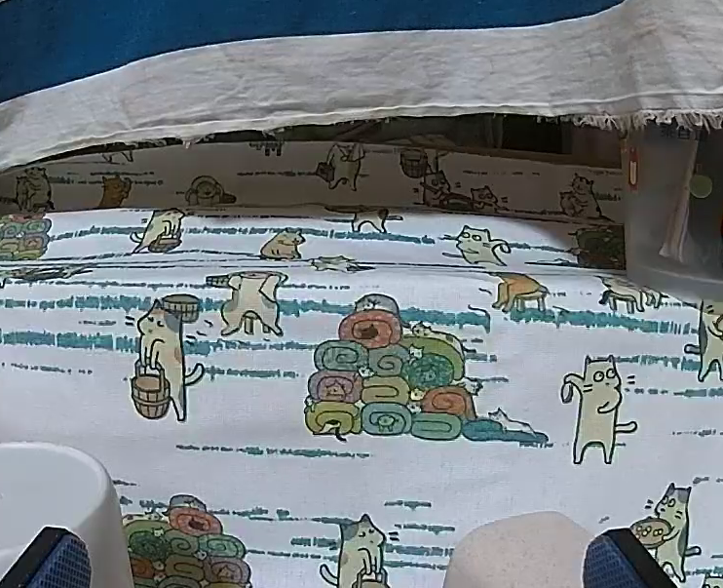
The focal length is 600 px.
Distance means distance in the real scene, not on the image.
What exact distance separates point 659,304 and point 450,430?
0.382ft

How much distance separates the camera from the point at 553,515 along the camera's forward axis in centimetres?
23.5

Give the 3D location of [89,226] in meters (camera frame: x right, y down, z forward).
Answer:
(-0.169, -0.045, 0.346)

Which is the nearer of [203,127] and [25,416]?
[25,416]

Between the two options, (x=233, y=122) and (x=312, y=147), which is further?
(x=312, y=147)

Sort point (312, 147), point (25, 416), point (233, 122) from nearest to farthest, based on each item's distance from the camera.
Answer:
1. point (25, 416)
2. point (233, 122)
3. point (312, 147)

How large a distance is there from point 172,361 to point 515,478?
16.5 centimetres

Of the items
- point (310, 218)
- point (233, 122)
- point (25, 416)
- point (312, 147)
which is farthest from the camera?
point (312, 147)

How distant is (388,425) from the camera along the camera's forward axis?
259mm

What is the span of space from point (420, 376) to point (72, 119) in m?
0.249

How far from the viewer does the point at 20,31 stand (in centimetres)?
29.4

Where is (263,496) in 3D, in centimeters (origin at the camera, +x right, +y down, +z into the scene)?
(-4.5, 9.3, 26.1)

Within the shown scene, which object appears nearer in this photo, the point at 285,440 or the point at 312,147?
the point at 285,440

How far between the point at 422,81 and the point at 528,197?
149 mm

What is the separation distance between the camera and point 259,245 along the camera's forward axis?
33.1cm

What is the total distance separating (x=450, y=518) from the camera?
261 millimetres

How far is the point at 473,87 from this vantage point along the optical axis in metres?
0.291

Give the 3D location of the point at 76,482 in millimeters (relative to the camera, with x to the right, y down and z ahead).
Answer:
(-83, 53, 154)

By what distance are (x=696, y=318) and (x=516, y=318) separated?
0.095m

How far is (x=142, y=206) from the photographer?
39.6 cm

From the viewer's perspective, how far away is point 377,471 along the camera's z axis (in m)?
0.261

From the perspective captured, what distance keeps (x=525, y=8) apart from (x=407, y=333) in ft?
0.578

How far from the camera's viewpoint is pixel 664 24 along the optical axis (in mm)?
197
